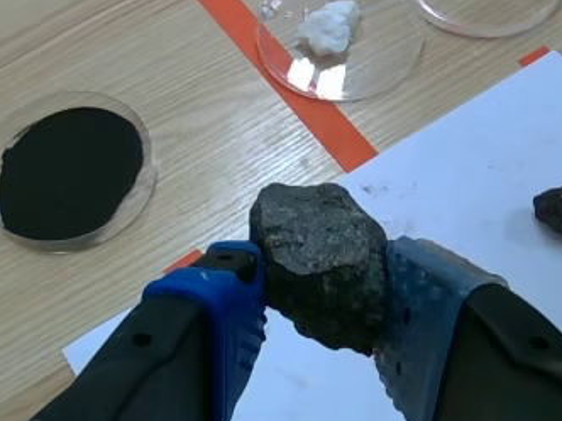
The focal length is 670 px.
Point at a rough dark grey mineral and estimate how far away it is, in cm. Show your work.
Pixel: (322, 249)
Opposite edges: (318, 186), (318, 340)
Size in the image = 340 - 186 = 154 px
Actual size ≈ 3.5 cm
Distance from the camera = focal length × actual size / size in the image = 670 × 3.5 / 154 = 15.2 cm
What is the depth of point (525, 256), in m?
0.312
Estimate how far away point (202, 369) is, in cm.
11.8
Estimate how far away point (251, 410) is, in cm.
28.8
